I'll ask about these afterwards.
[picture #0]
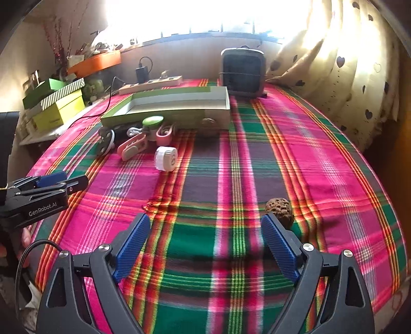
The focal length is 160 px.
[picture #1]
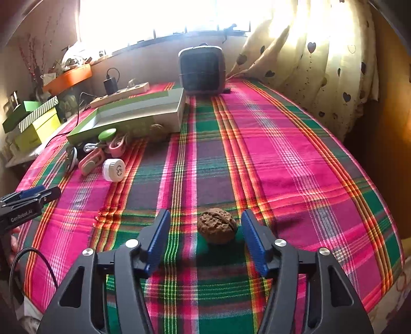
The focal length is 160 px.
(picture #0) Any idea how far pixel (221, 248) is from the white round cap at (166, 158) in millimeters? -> It comes to 103 millimeters.
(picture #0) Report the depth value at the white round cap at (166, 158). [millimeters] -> That's 163 millimeters.
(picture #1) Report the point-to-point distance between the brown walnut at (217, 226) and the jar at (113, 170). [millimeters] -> Best guess: 126 millimeters.
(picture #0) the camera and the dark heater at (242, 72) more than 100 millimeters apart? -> yes
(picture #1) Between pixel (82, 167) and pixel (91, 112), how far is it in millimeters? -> approx 426 millimeters
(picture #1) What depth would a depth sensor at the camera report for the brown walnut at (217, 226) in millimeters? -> I'd say 106 millimeters.
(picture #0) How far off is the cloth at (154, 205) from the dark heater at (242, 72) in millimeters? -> It's about 354 millimeters.
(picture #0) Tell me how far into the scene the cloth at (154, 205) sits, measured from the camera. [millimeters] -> That's 146 millimeters.
